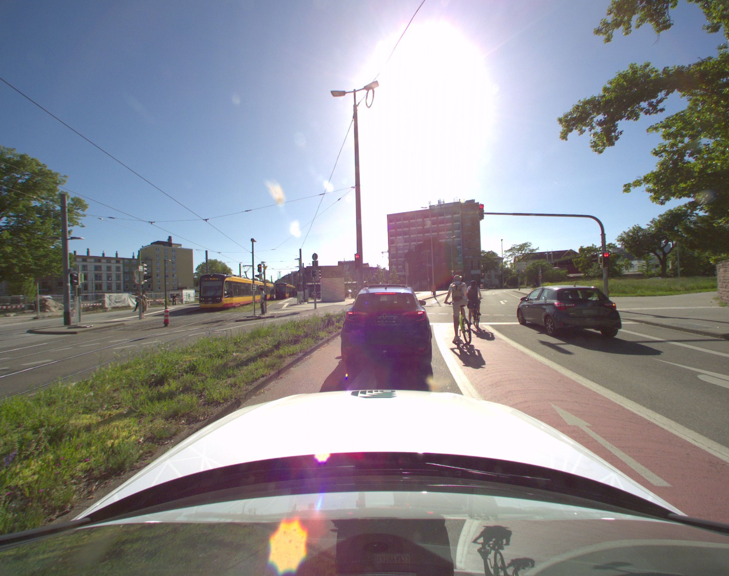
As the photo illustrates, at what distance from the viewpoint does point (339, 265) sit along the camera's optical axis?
232ft

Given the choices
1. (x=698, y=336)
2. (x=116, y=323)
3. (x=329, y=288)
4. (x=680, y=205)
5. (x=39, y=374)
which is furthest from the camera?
(x=329, y=288)

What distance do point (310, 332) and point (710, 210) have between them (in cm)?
1707

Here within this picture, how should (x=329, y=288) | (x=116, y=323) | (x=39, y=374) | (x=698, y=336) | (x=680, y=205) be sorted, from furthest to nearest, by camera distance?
(x=329, y=288) → (x=116, y=323) → (x=680, y=205) → (x=698, y=336) → (x=39, y=374)

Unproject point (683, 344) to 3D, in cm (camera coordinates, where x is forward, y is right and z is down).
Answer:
(665, 765, 141)

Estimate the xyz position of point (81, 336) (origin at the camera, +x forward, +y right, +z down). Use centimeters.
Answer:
(1124, -1185, 205)

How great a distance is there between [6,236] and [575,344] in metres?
51.4

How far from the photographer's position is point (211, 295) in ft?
79.9

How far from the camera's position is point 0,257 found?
98.5ft

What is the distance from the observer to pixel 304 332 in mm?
8275

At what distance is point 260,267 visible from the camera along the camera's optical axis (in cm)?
1953

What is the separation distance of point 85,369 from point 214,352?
3510 mm

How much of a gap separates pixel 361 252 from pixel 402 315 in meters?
9.88

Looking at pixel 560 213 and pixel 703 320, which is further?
pixel 560 213

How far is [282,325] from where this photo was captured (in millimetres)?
9286

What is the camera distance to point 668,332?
8.41 meters

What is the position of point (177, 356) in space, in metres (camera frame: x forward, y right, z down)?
(5.58, -3.94, 1.41)

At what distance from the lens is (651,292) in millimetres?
22256

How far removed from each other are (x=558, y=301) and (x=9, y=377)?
1311cm

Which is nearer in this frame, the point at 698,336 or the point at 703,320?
the point at 698,336

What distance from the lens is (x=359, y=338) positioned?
5.08 metres

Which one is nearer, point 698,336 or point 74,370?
point 74,370

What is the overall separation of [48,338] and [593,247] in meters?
102
